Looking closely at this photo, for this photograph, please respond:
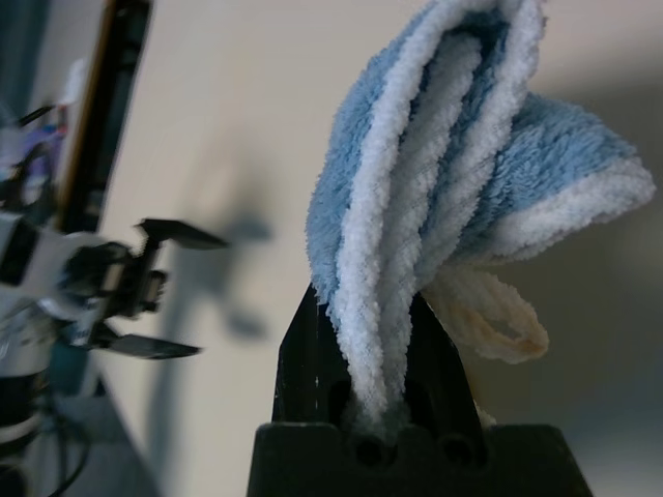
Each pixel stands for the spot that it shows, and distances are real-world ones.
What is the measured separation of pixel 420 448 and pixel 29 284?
0.291 metres

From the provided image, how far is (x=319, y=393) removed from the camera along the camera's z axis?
2.80 inches

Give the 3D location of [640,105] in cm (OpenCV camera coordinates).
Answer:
(12.4, -5.6, 15.9)

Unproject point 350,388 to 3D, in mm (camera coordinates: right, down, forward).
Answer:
(4, 25, 73)

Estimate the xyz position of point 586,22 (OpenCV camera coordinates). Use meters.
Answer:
(0.114, -0.099, 0.177)

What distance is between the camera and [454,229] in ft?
0.266

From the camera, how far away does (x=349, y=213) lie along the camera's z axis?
7.6 cm

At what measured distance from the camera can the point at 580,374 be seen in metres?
0.162

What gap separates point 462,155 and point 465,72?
0.050 feet

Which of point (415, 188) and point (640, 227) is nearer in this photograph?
point (415, 188)

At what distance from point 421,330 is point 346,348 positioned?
0.019 meters

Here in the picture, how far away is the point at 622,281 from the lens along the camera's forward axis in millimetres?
156

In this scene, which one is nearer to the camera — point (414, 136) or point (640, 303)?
point (414, 136)

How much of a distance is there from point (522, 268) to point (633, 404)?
0.213ft

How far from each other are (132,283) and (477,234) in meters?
0.278

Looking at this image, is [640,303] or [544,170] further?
[640,303]

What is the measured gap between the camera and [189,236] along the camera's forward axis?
1.002 ft

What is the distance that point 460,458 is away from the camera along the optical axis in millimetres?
63

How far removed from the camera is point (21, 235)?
253mm

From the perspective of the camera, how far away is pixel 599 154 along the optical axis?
73mm

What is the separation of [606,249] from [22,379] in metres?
0.415
